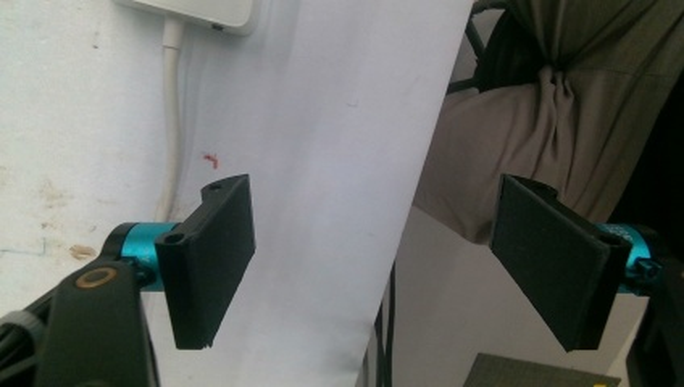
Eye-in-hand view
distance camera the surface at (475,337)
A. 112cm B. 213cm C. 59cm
A. 112cm
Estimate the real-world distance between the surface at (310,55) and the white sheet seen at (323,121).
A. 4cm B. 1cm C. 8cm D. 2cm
A. 4cm
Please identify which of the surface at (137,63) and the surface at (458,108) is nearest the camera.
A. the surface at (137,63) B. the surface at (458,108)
A. the surface at (137,63)
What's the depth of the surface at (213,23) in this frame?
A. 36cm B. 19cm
B. 19cm
